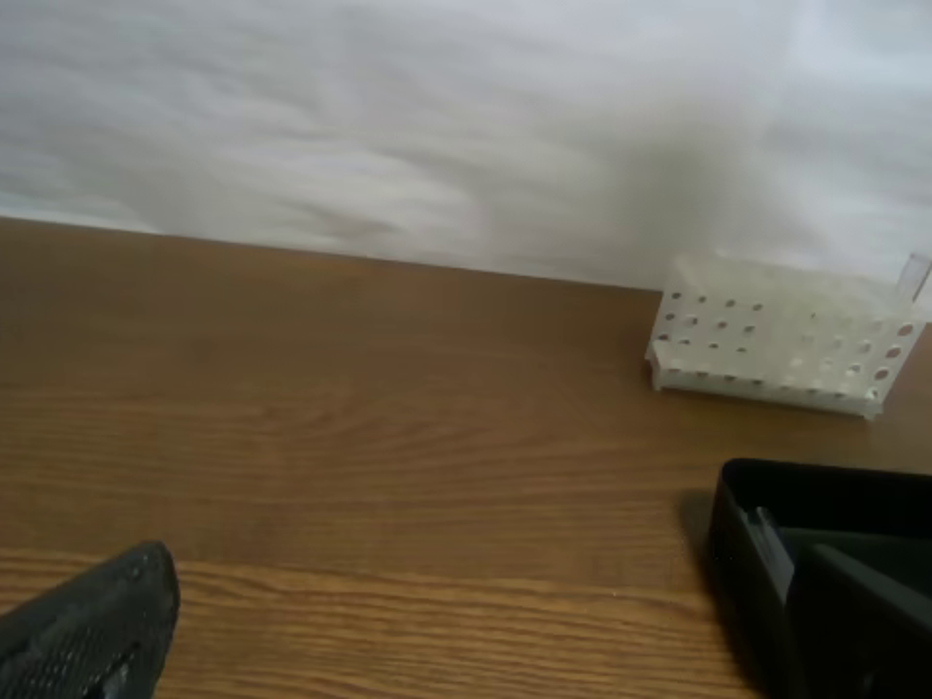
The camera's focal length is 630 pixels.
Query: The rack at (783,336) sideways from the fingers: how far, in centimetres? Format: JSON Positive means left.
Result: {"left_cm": -21.6}
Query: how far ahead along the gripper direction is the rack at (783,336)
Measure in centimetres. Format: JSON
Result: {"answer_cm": 35.7}
